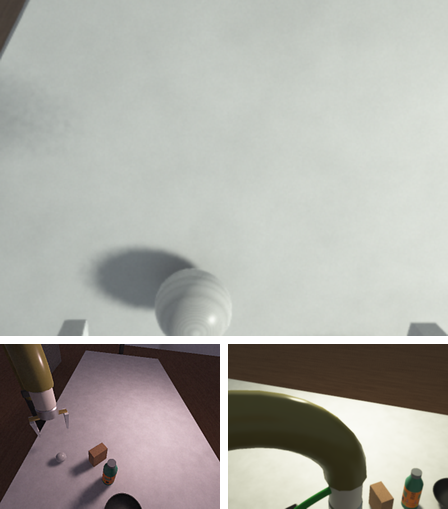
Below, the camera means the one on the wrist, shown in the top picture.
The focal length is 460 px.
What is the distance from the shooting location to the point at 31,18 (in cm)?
20.9

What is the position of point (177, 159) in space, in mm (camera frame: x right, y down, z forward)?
(-26, -5, 243)

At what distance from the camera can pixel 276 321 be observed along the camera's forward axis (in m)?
0.289

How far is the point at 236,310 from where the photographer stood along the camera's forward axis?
0.283 metres

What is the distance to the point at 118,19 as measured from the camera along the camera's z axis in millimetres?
214

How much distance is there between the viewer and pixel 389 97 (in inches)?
9.65

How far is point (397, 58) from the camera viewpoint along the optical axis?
0.782 ft

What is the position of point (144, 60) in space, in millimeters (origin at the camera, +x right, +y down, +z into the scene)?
(-40, -53, 223)

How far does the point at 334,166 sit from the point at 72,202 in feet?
0.471

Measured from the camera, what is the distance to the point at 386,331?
0.300m

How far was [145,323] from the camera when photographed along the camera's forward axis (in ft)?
0.917

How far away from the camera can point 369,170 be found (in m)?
0.258

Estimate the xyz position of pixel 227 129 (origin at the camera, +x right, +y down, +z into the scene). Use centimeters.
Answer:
(0.1, -2.0, 24.1)
